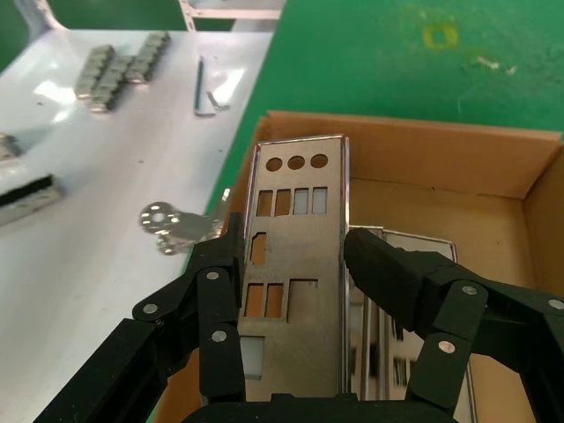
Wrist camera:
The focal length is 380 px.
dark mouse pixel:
can't see any dark mouse
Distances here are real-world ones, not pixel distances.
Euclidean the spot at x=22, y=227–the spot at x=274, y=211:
0.380 m
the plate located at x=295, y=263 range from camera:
0.166 m
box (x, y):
x=419, y=150
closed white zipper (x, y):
not in frame
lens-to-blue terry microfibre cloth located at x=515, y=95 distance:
no blue terry microfibre cloth in view
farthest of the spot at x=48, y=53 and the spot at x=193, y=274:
the spot at x=48, y=53
